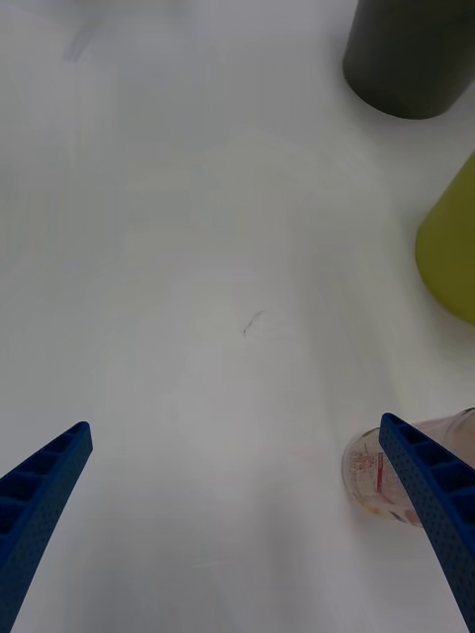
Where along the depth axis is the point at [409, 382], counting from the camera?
0.346 m
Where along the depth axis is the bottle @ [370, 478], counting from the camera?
0.271 m
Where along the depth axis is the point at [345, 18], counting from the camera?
0.534 m
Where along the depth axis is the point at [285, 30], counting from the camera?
0.507 m
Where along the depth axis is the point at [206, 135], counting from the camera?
0.416 m
